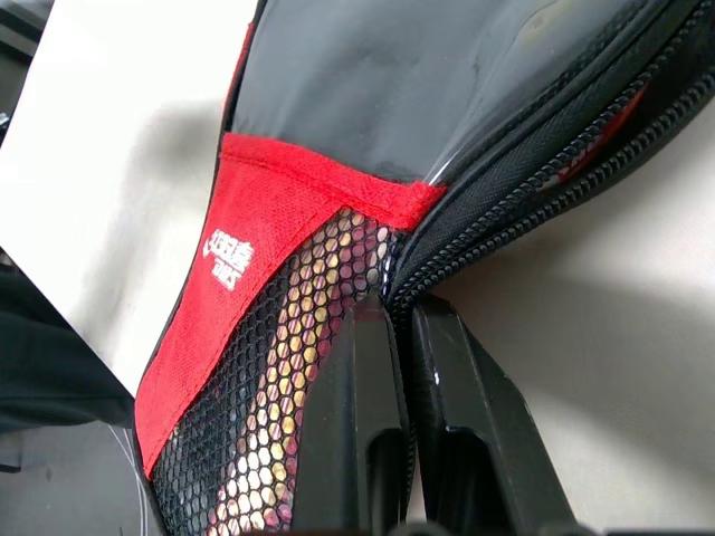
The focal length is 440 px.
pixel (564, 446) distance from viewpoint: 9.8 centimeters.
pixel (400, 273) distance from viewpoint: 8.7 centimeters.
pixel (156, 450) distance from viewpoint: 15.5 centimeters.
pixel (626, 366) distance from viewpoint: 9.4 centimeters.
